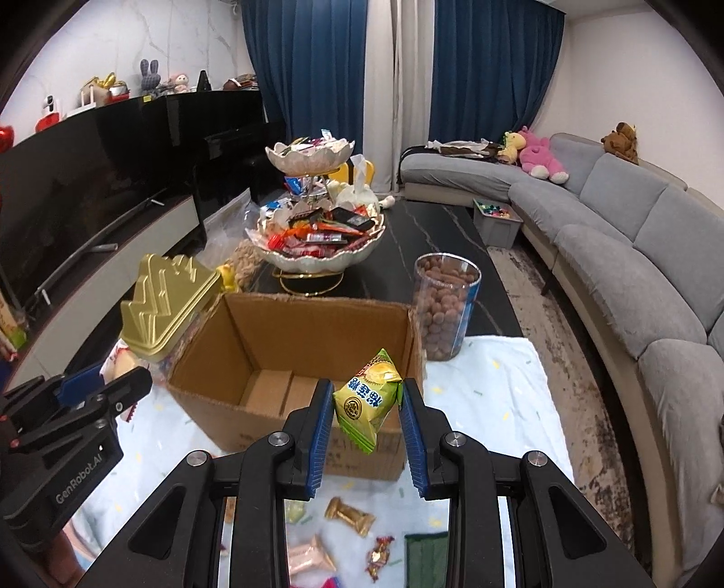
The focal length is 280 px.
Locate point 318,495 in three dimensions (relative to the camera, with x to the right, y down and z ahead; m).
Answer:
(-0.055, 0.214, 0.271)

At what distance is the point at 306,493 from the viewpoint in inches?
2.40

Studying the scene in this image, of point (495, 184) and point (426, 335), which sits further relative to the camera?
point (495, 184)

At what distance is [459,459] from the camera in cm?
6.6

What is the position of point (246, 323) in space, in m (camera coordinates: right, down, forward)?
(-0.155, 0.016, 0.338)

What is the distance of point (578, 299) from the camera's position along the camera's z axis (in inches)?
35.46

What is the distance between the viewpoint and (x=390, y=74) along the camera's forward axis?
1737 millimetres

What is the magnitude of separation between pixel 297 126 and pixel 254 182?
0.843m

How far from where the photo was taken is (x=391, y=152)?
7.205ft

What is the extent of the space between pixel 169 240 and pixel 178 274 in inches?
49.40

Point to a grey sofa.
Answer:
[634,253]

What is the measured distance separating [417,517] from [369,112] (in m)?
2.619

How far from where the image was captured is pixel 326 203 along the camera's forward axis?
65.5 cm

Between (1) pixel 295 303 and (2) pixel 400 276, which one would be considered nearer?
(1) pixel 295 303

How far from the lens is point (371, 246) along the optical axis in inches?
19.93

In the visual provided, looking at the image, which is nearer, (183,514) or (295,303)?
(183,514)

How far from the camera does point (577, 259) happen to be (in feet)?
2.777

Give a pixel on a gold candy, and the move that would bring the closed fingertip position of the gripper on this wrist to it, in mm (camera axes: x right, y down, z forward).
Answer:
[351, 516], offset (-17, 187, 115)

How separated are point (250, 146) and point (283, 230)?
5.537ft
